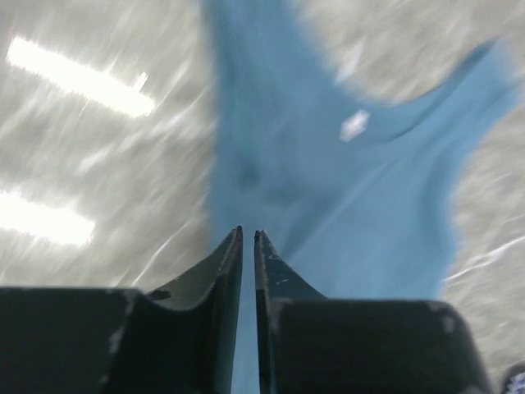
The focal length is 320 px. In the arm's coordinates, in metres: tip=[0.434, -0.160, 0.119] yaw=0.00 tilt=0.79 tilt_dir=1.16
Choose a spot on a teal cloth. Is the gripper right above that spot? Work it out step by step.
Teal cloth: at (354, 213)
Going straight down, the gripper lands at: (205, 200)
Gap right in the image ≈ 0.134 m
Gap up in the image ≈ -0.018 m
Image right, in the arm's axes = (cos(yaw), sin(yaw)) = (cos(0.00), sin(0.00)) = (1.000, 0.000)
Image up, in the arm's axes = (-sin(yaw), cos(yaw)) = (0.000, 1.000)
Move = gap right * image right + gap up * image up = 0.134 * (1.000, 0.000) + (-0.018) * (0.000, 1.000) = (0.134, -0.018) m
New position = tip + move = (0.434, -0.160) + (0.134, -0.018) = (0.568, -0.178) m
Distance to move = sqrt(0.134^2 + (-0.018)^2) = 0.135 m
Lined up (within 0.02 m)? 0.135 >= 0.02, so no
